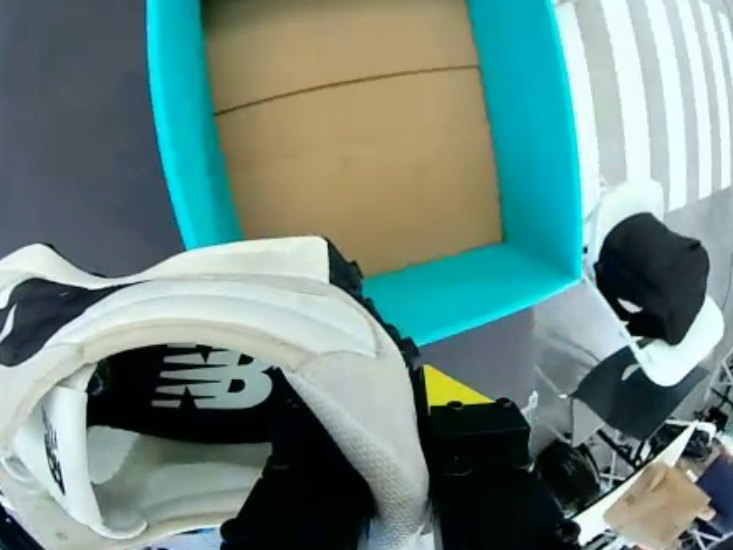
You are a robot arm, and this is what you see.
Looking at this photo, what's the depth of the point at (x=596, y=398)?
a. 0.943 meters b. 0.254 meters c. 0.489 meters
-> a
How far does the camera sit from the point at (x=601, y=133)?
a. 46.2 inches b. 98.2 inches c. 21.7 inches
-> a
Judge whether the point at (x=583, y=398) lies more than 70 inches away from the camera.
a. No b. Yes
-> a
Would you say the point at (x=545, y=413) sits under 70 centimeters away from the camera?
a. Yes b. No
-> b
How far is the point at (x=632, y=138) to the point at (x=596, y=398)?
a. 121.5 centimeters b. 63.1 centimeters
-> a
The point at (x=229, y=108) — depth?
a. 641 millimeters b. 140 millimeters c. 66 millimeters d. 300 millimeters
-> d
